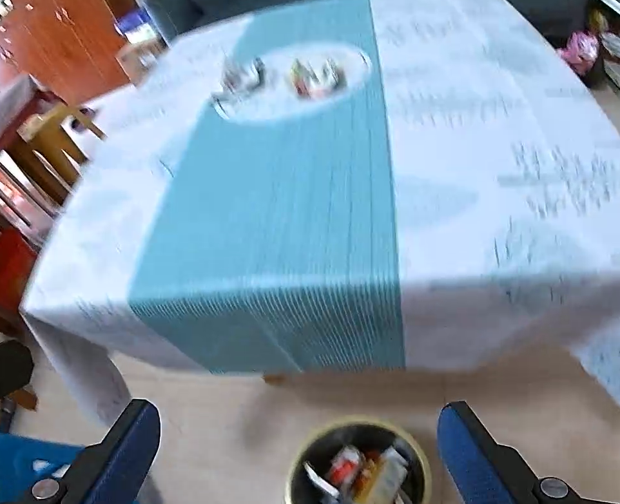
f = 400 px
* **the spot at [179, 503] distance to camera:** 0.779 m
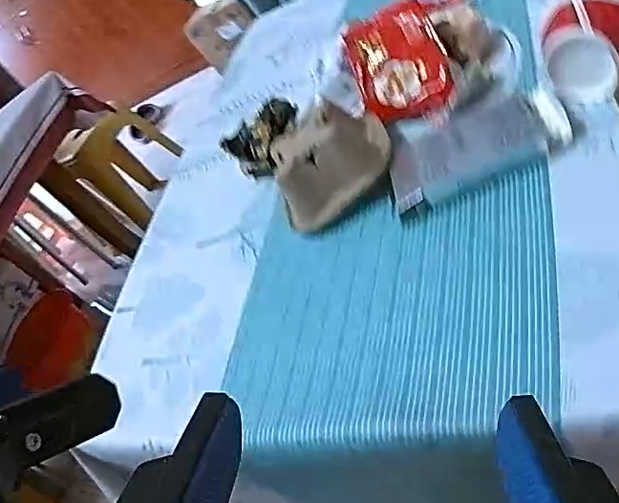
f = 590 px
* **the spot at [406, 448] distance to camera:** 0.298 m
